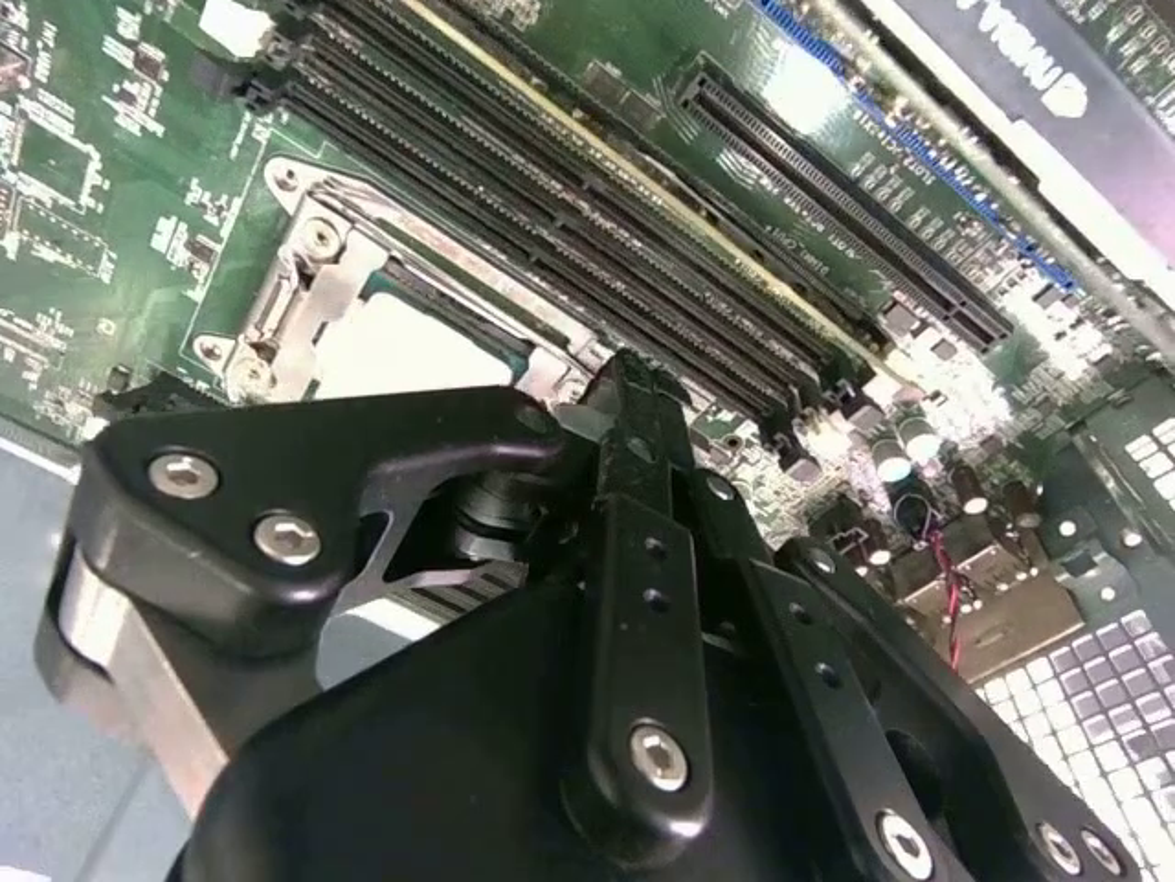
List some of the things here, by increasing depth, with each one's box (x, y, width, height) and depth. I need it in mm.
green motherboard: [0, 0, 1153, 537]; 168 mm
red wire: [927, 529, 35, 142]; 181 mm

